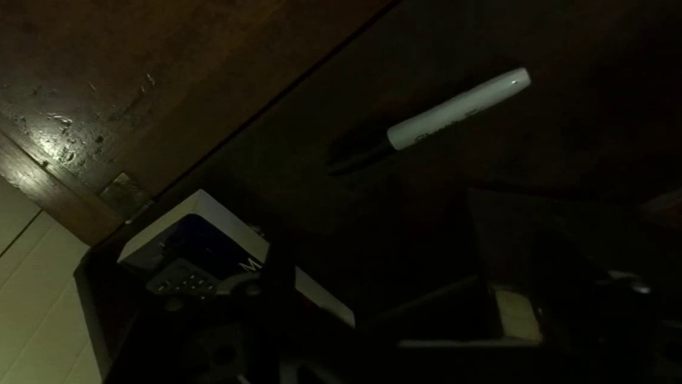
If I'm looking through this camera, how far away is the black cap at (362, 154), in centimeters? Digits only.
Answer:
29.1
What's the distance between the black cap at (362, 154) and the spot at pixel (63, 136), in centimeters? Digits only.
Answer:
23.1
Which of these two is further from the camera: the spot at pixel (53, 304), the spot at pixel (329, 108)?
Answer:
spot at pixel (53, 304)
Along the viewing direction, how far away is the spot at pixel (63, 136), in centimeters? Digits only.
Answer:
33.3
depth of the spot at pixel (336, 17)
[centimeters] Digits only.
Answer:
25.4
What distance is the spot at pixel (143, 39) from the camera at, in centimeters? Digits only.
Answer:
27.8
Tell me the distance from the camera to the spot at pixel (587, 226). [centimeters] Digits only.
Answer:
29.7
